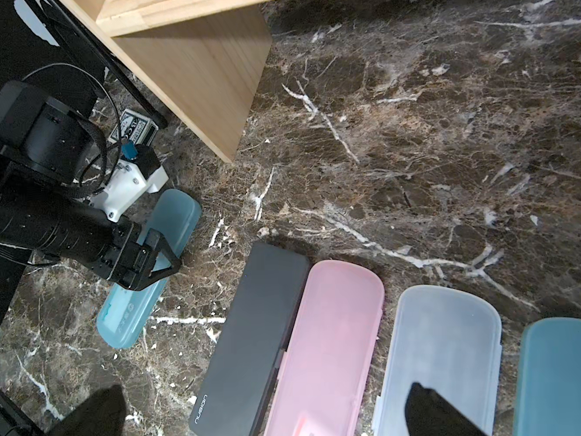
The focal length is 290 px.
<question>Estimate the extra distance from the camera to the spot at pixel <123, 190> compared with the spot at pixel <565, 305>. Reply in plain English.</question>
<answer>By about 7.2 centimeters.</answer>
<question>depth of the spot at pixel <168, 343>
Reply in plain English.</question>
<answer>I'd say 35.3 centimeters.</answer>
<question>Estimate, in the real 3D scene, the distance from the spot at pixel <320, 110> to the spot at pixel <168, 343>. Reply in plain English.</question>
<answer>It comes to 34.0 centimeters.</answer>
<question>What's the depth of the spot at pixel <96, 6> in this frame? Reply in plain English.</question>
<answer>Roughly 22.7 centimeters from the viewpoint.</answer>
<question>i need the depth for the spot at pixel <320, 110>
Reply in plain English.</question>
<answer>I'd say 39.2 centimeters.</answer>
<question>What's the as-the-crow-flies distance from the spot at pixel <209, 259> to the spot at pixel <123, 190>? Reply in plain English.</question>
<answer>That's roughly 12.9 centimeters.</answer>
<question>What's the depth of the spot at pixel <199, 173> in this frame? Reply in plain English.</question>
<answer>Approximately 43.2 centimeters.</answer>
